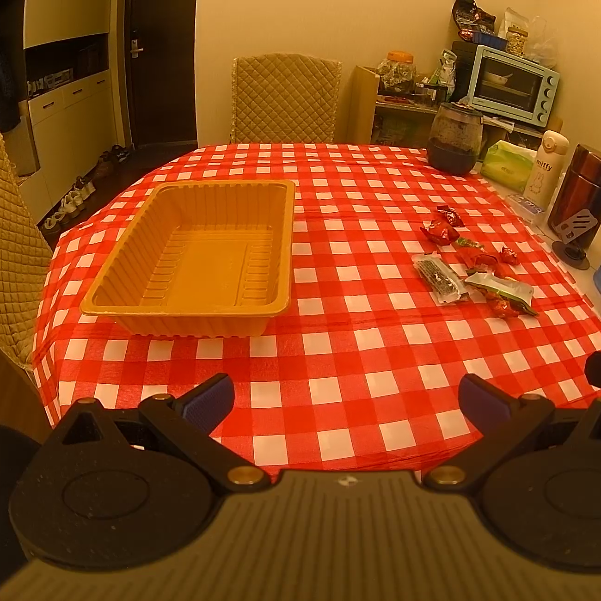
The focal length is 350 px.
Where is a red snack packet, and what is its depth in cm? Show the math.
Position in the image: (439, 232)
Opposite edges: (430, 222), (449, 243)
Span in pixels = sqrt((449 - 430)**2 + (243 - 222)**2) = 28 px
Real span ~ 4.3 cm
Distance from the camera = focal length * real span / span in pixels = 350 * 4.3 / 28 = 53.8 cm
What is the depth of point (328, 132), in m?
1.319
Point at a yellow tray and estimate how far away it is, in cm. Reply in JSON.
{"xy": [200, 264], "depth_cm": 42.4}
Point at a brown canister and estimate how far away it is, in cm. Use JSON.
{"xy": [593, 174], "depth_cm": 51.1}
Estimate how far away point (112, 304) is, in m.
0.306
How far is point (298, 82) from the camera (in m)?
1.177
